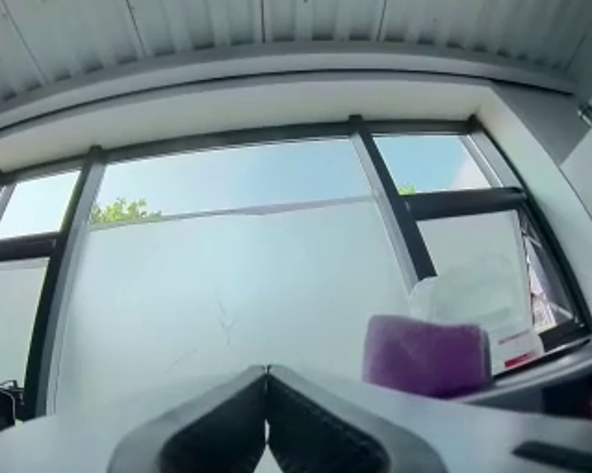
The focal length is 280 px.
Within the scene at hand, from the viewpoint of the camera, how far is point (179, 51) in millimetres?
1353

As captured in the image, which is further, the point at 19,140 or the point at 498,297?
the point at 19,140

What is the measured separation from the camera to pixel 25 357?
957mm

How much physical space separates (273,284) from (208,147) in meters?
0.935

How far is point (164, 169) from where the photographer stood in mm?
1504

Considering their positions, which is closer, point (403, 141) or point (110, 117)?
point (110, 117)

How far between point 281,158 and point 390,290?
922 millimetres

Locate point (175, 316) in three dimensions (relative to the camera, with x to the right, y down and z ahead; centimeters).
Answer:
(-50.5, 34.4, 109.8)

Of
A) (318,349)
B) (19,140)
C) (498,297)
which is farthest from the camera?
(19,140)

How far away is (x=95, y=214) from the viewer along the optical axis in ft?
4.386

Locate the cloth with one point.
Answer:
(424, 353)

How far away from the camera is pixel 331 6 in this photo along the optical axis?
1295 mm

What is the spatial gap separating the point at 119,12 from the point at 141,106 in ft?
1.796

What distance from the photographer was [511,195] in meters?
1.439

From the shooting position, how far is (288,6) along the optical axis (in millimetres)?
1264

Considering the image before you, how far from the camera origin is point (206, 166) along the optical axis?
152.8 centimetres

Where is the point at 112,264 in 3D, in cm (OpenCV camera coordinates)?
(-88.8, 14.3, 119.0)

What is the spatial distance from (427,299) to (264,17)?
1.586m
